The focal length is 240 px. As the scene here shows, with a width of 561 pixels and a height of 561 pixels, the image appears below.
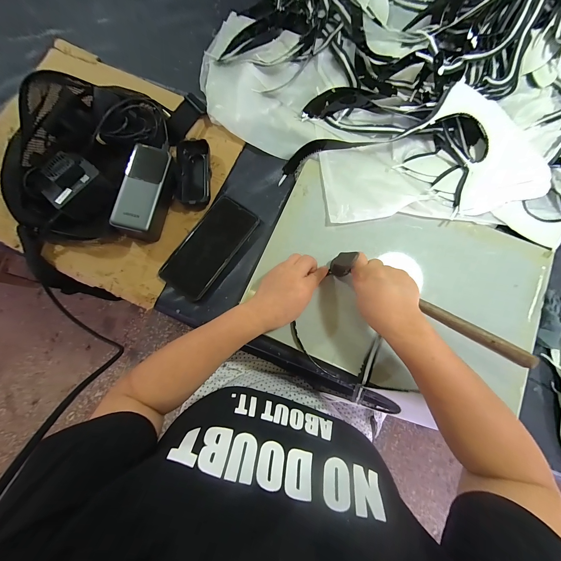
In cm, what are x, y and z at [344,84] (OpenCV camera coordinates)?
(11.4, -35.1, 43.4)

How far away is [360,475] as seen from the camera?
8.66 inches

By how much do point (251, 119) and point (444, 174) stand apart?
0.328 meters

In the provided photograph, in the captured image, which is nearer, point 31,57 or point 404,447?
point 31,57

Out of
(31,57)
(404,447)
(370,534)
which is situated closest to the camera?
(370,534)

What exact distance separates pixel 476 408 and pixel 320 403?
0.753 ft

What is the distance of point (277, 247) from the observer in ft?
1.186

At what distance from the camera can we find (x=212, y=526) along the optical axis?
0.161 metres

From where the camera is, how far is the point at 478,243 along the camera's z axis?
0.365 metres

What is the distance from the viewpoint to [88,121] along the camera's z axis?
37.1 cm

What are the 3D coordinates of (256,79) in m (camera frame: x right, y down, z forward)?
(-0.042, -0.343, 0.414)

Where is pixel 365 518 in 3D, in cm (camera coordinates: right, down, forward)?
(6.7, 18.6, 18.9)

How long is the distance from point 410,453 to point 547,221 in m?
1.040

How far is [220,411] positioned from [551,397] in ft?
1.489

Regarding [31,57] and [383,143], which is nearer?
[383,143]

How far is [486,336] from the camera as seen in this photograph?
0.881 ft

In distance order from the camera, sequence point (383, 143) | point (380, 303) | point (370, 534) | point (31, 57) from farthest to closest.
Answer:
point (31, 57)
point (383, 143)
point (380, 303)
point (370, 534)

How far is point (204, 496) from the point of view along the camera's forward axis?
0.578 ft

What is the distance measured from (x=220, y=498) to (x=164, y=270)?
0.956 ft

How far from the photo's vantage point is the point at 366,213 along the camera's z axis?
364 millimetres

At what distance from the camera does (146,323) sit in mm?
1125

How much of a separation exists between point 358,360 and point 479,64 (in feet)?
1.757

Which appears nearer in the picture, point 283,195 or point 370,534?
point 370,534
